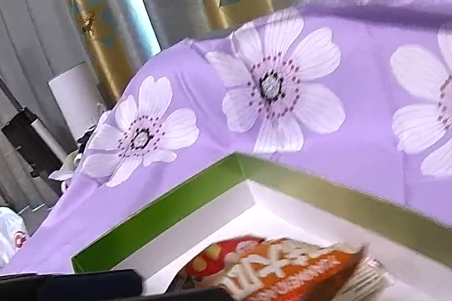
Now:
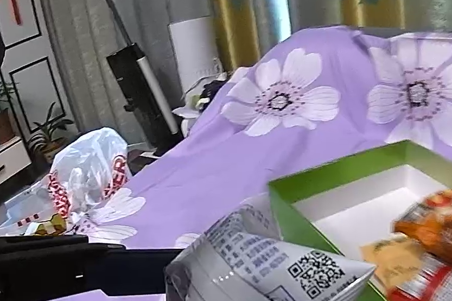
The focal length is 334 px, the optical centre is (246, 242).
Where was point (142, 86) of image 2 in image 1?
[43, 148]
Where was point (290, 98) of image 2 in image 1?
[150, 132]
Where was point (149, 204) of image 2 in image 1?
hidden
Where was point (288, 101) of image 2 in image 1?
[149, 136]
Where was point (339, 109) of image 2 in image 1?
[199, 129]
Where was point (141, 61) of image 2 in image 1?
[35, 123]
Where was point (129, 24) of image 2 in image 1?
[21, 88]
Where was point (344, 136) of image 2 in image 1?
[207, 158]
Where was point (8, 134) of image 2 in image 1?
out of view
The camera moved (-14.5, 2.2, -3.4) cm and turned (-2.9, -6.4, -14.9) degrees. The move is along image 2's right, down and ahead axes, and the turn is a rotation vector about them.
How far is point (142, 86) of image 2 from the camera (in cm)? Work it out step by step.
Match in image 1: (43, 148)
Lens distortion: too large to triangulate
Depth by eye ≈ 124.7 cm
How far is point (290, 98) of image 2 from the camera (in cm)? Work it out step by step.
Match in image 1: (150, 132)
Lens distortion: too large to triangulate
Depth by eye ≈ 64.6 cm
